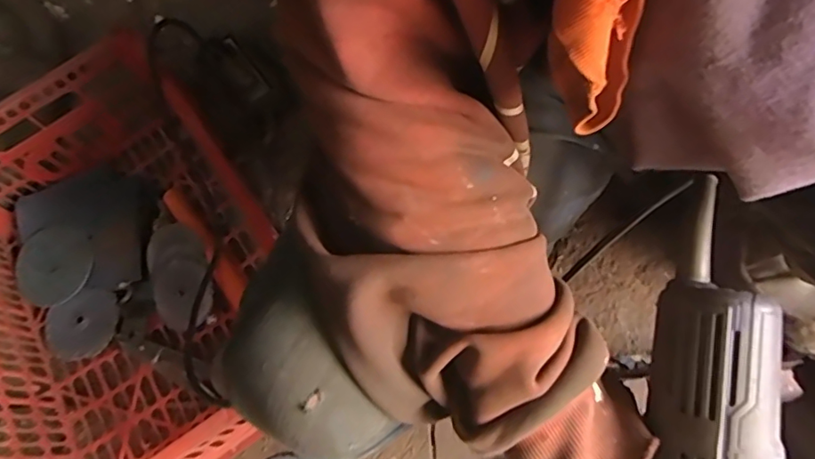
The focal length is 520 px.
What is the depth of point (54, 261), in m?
0.61
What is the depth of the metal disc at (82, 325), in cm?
58.8
